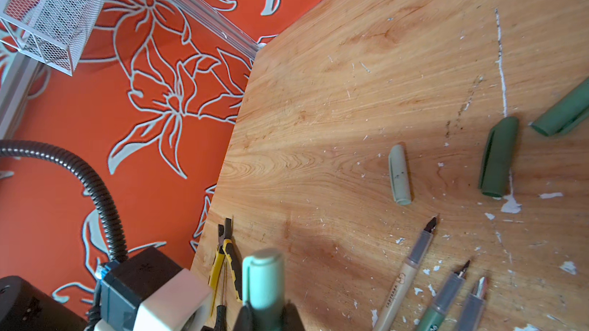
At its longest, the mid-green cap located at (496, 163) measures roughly 0.060 meters.
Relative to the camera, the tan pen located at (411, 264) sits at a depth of 0.209 meters.
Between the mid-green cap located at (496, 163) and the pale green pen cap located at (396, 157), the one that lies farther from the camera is the pale green pen cap.
